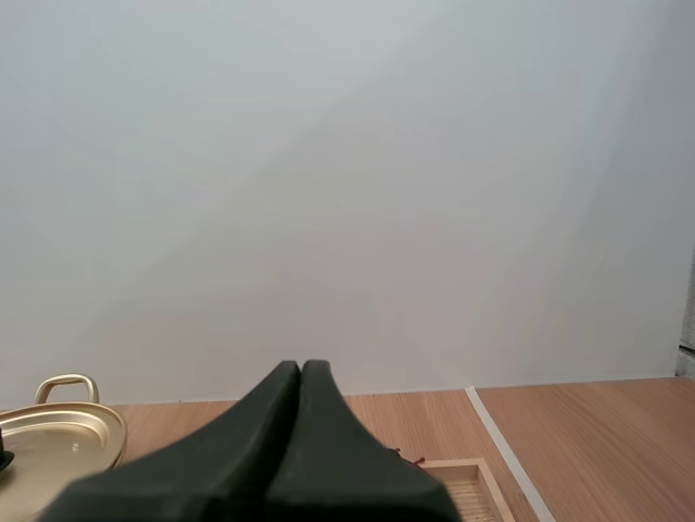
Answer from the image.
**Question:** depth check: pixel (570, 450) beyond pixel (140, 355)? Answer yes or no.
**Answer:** no

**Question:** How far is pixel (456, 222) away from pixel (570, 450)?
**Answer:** about 25.0 centimetres

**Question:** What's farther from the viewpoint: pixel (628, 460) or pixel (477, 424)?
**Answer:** pixel (477, 424)

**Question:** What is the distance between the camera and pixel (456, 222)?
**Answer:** about 46.1 centimetres

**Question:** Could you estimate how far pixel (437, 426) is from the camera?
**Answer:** about 44.0 centimetres

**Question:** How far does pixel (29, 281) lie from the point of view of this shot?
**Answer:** about 46.7 centimetres

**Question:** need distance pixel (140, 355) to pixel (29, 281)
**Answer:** about 14.5 centimetres

